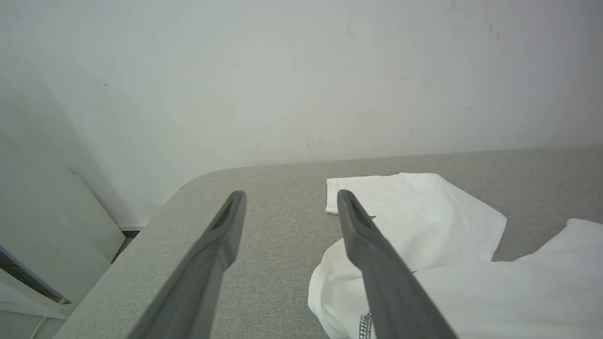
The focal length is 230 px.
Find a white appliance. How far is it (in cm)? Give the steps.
Position in the image: (61, 237)
Endpoints: (62, 164), (62, 318)
Size in the image = 318 − 164 = 154 px
Physical size ≈ 49.2 cm
Distance from the camera = focal length × physical size ÷ size in the image = 230 × 49.2 ÷ 154 = 73.5 cm
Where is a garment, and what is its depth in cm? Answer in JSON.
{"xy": [443, 229], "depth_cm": 24.8}
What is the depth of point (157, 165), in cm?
75.1
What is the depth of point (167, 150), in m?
0.711
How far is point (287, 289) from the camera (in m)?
0.248
